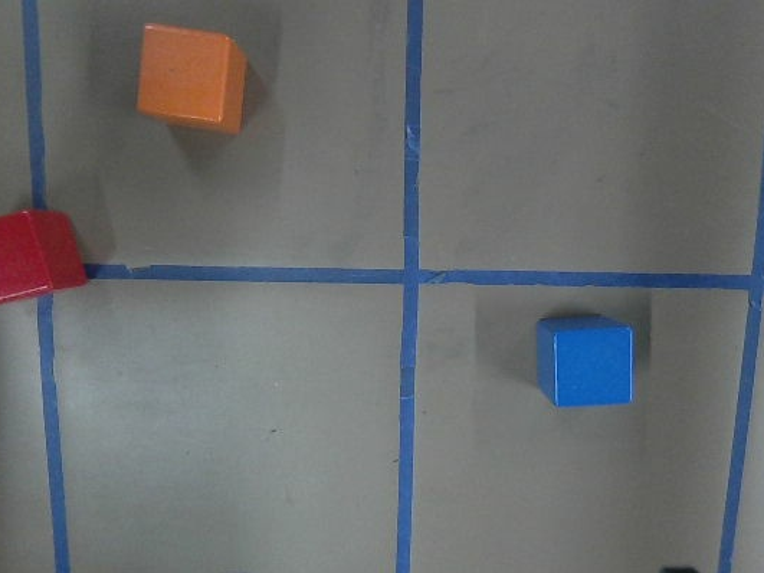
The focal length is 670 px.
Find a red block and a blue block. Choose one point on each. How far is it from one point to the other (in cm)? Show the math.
Red block: pixel (26, 258), depth ≈ 39.2 cm
Blue block: pixel (581, 352), depth ≈ 40.9 cm
Difference across the image ≈ 33.5 cm
Depth difference = 40.9 - 39.2 = 1.7 cm
Straight-line distance = √(difference across the image² + depth difference²) = √(33.5² + 1.7²) = 33.5 cm
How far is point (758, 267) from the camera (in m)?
0.45
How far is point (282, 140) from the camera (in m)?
0.43
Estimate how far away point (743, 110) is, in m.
0.43
